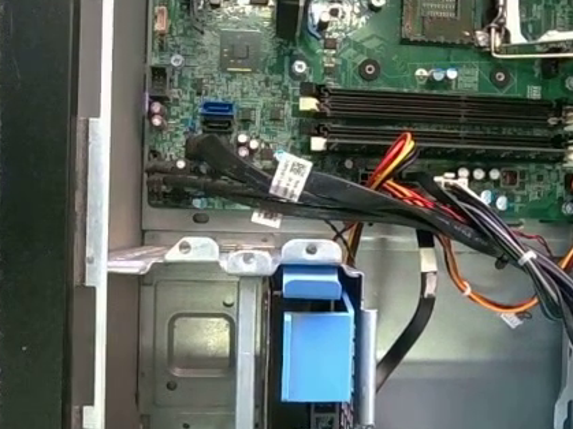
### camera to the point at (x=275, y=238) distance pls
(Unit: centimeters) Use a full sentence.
Along the camera's viewing axis, the point at (x=275, y=238) is 30.5 centimeters out.

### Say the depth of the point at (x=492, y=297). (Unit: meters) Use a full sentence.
From the lens, the point at (x=492, y=297) is about 0.317 meters away.

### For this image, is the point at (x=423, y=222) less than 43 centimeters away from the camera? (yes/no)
yes

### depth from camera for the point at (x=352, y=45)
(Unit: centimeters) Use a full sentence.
From where the picture was taken, the point at (x=352, y=45) is about 30.1 centimeters away.

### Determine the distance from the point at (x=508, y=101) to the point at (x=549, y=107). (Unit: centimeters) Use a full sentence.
The distance separating the point at (x=508, y=101) and the point at (x=549, y=107) is roughly 2.4 centimeters.

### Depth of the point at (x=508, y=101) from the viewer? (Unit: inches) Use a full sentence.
Along the camera's viewing axis, the point at (x=508, y=101) is 11.8 inches out.

